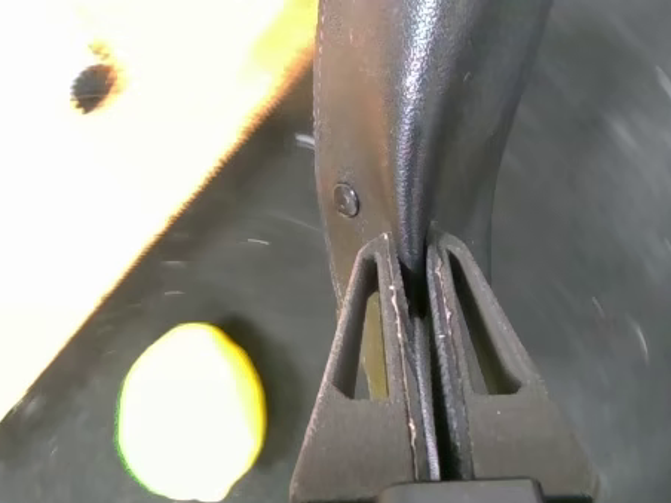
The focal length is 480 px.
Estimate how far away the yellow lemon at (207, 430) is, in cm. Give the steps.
True size: about 8.0 cm
Endpoints: (132, 363), (250, 468)
Size in the image = sqrt((250 - 132)^2 + (468 - 363)^2) = 158 px
Distance from the camera = focal length * true size / size in the image = 480 * 8.0 / 158 = 24.3 cm
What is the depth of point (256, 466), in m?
0.284
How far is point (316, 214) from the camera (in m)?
0.262
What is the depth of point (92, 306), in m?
0.283
